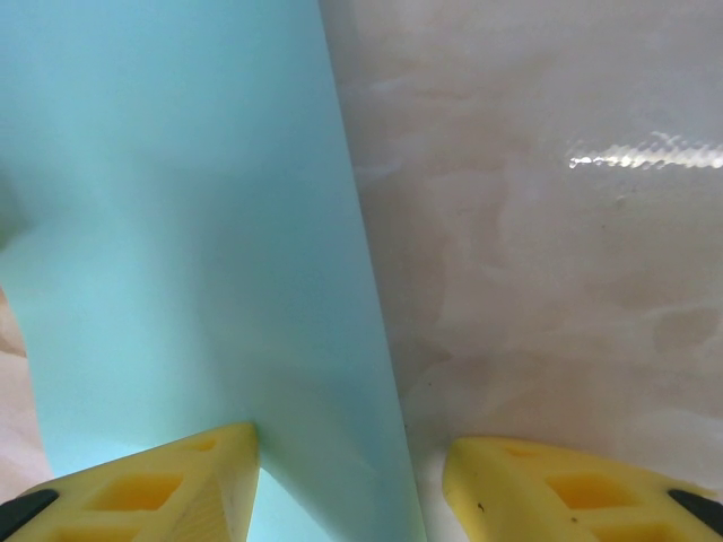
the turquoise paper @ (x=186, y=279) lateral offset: Left by 3.2 cm.
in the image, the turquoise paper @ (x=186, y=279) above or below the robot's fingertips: Above.
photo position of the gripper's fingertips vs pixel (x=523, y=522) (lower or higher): Higher.
